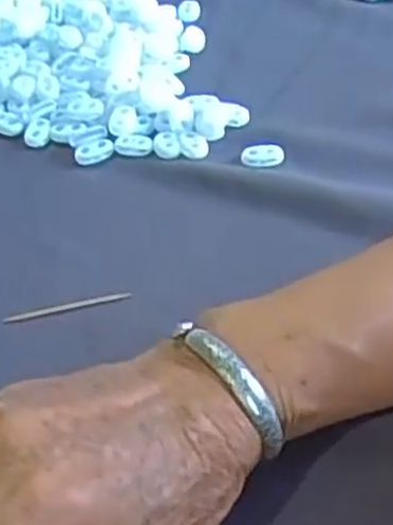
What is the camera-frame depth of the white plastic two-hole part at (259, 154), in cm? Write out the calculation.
Edges: (240, 157), (285, 154)
True span across the line of sight ≈ 2.4 cm
Span in pixels = √((285 - 240)² + (157 - 154)²) = 45 px
Focal length ≈ 810 px
Distance = focal length · true span / span in pixels = 810 · 2.4 / 45 = 43.2 cm
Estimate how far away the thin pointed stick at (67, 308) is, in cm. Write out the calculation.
Edges: (2, 321), (131, 294)
True span across the line of sight ≈ 6.2 cm
Span in pixels = √((131 - 2)² + (321 - 294)²) = 132 px
Distance = focal length · true span / span in pixels = 810 · 6.2 / 132 = 38.0 cm
